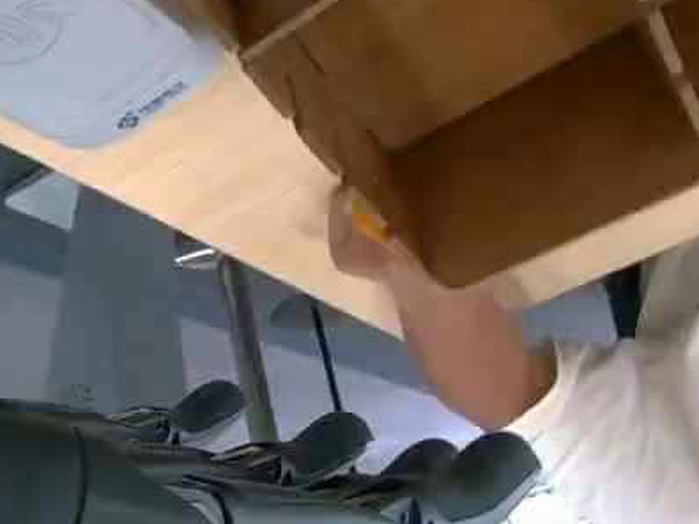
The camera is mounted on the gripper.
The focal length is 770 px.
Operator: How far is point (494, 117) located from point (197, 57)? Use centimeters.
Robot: 11.6 cm
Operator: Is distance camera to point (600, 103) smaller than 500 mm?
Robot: yes
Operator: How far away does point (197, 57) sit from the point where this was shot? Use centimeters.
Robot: 29.7 cm
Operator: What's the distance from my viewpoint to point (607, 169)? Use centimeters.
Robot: 25.1 cm
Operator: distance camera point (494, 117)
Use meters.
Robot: 0.279 m
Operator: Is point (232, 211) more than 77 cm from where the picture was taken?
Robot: no
